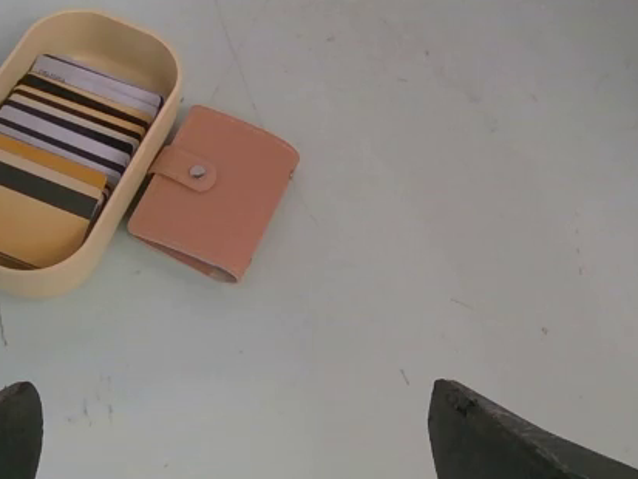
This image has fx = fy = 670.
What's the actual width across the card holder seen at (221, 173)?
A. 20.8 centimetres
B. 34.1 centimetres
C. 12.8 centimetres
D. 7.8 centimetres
D.
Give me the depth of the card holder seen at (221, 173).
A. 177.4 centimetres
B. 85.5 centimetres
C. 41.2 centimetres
C.
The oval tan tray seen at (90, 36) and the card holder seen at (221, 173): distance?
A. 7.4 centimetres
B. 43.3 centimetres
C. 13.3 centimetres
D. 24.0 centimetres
C.
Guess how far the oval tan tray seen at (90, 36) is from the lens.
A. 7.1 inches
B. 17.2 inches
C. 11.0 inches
B.
